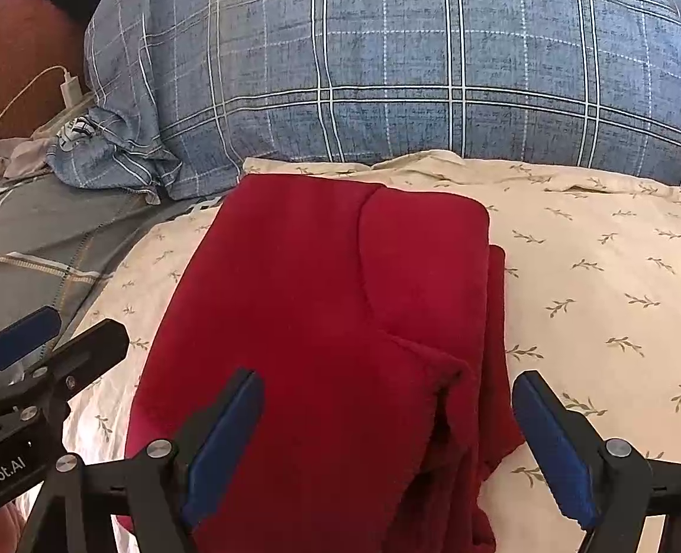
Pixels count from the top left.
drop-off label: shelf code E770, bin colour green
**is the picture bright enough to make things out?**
yes, it's lit well enough to see everything clearly, though it's a little soft.

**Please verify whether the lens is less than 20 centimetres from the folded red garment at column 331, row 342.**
Yes.

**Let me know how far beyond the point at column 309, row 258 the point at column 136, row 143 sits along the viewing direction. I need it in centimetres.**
Roughly 24.1 centimetres.

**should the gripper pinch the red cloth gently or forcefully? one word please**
gently

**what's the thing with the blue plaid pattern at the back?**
it looks like a pillow or some bedding in a blue plaid fabric.

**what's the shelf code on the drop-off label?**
it's E770

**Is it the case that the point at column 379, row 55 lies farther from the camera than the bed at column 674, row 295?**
Yes.

